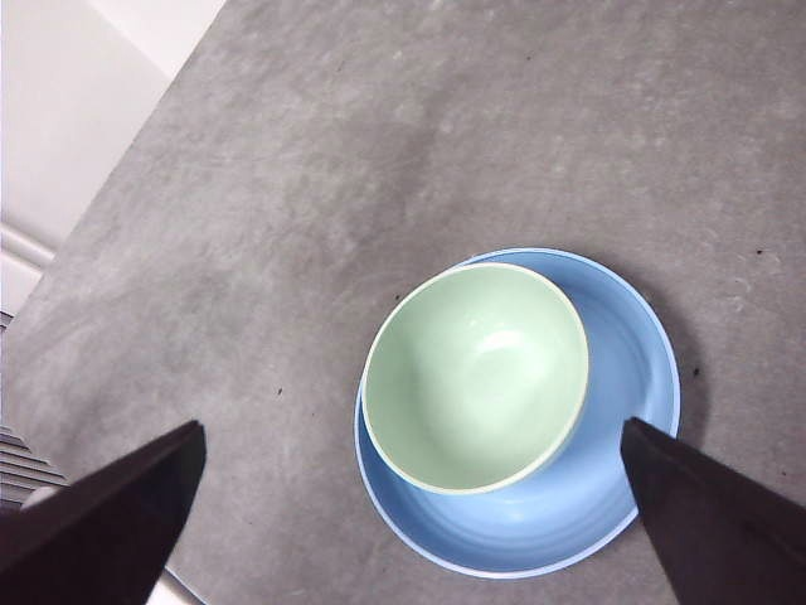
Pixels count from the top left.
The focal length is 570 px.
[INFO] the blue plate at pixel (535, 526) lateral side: Right.
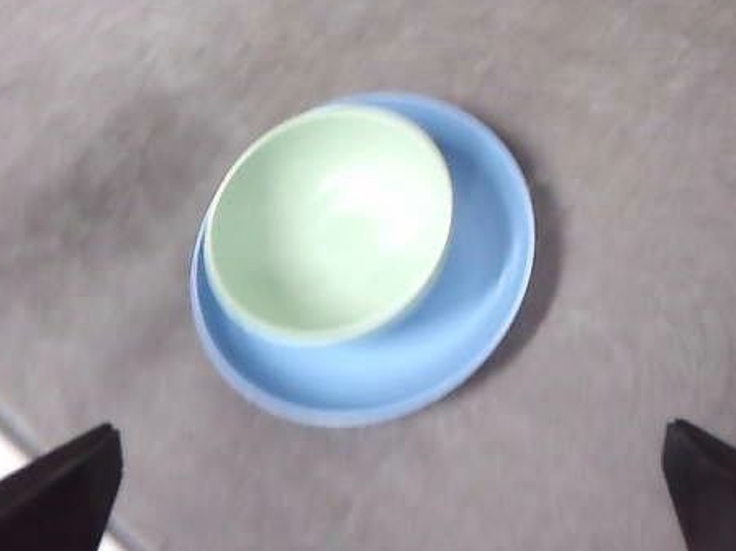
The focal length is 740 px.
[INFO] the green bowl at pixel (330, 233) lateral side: Left.
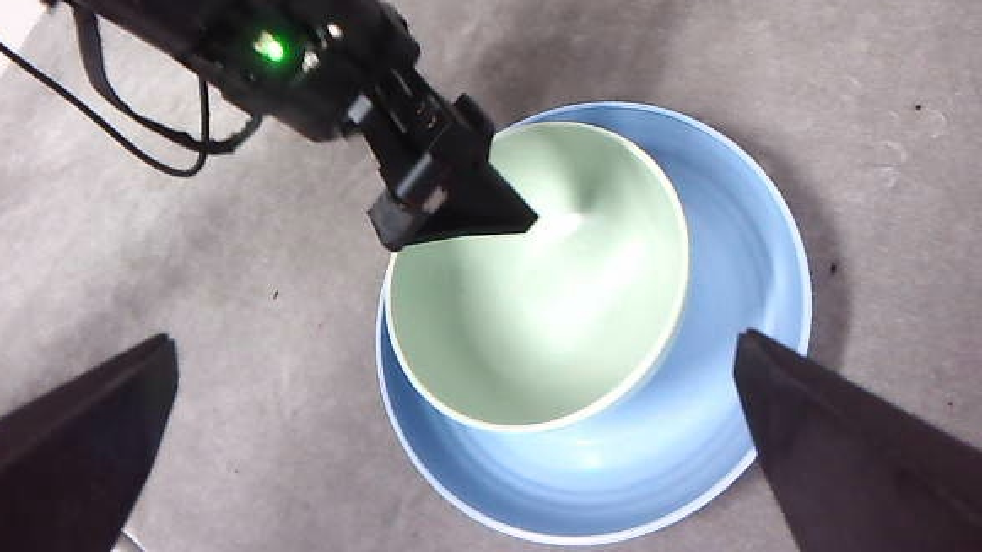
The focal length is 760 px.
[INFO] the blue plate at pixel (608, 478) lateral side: Right.
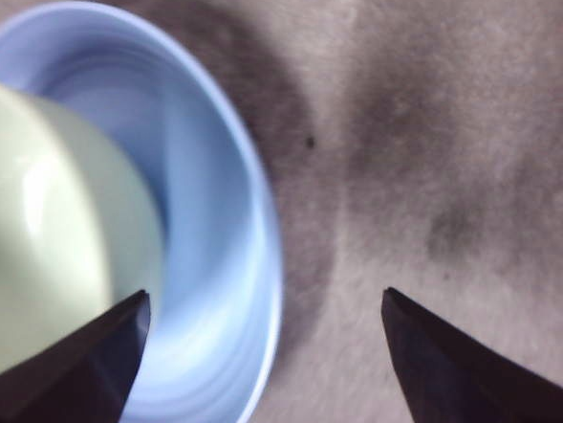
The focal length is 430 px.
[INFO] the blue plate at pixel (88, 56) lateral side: Left.
